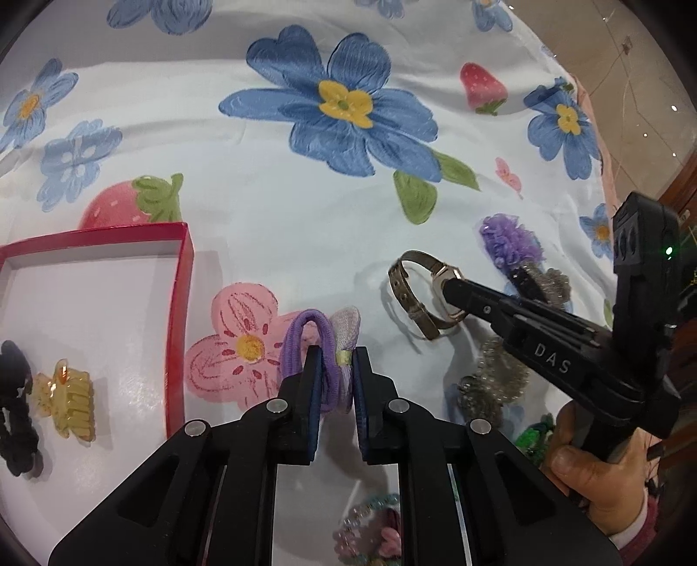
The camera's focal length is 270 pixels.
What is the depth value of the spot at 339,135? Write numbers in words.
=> Twenty-four centimetres
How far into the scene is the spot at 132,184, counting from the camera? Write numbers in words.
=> Fifteen centimetres
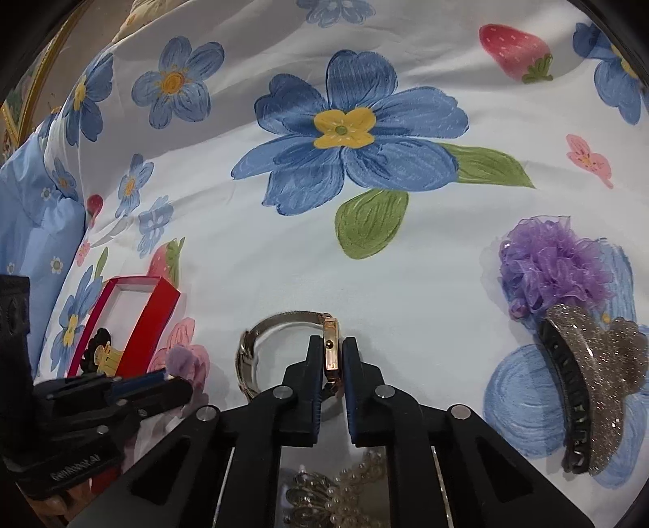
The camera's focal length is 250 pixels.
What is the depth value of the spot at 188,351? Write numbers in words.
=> Fifteen centimetres
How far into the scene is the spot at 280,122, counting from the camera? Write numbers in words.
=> Twenty-eight centimetres
